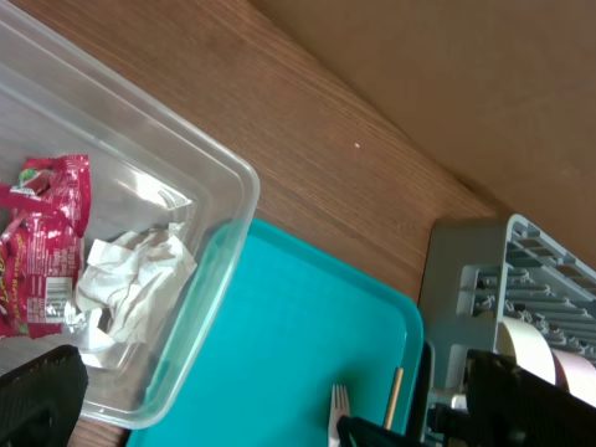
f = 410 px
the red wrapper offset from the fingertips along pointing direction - 6.8 inches
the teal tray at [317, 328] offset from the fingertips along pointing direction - 10.5 inches
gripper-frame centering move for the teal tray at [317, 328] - Right 1.6 inches, then down 8.5 inches
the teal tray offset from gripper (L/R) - Right 1.6 inches
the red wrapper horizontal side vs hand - Left
